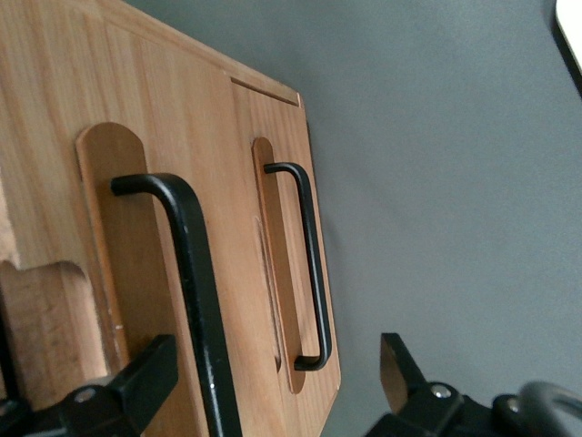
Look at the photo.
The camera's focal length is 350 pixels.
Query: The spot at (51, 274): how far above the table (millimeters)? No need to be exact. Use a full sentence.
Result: The spot at (51, 274) is 306 millimeters above the table.
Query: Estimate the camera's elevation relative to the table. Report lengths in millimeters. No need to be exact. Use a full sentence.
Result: The camera is 378 millimeters above the table.
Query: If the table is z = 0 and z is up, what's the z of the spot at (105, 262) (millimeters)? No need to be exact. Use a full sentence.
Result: The spot at (105, 262) is 290 millimeters above the table.
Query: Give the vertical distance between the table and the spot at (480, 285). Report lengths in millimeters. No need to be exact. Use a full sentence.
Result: Relative to the table, the height of the spot at (480, 285) is 0 millimeters.
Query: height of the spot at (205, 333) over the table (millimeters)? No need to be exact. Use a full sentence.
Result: Measured up from the table, the spot at (205, 333) is at 283 millimeters.
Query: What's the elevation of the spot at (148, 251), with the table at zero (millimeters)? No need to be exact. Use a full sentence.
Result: Measured up from the table, the spot at (148, 251) is at 270 millimeters.
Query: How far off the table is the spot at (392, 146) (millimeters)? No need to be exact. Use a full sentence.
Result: Measured up from the table, the spot at (392, 146) is at 0 millimeters.
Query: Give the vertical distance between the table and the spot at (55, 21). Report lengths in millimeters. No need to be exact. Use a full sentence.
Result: Measured up from the table, the spot at (55, 21) is at 285 millimeters.
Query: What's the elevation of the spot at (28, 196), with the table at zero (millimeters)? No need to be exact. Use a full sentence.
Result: Measured up from the table, the spot at (28, 196) is at 309 millimeters.
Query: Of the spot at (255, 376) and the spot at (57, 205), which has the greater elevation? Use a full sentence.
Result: Of the spot at (255, 376) and the spot at (57, 205), the spot at (57, 205) is higher.
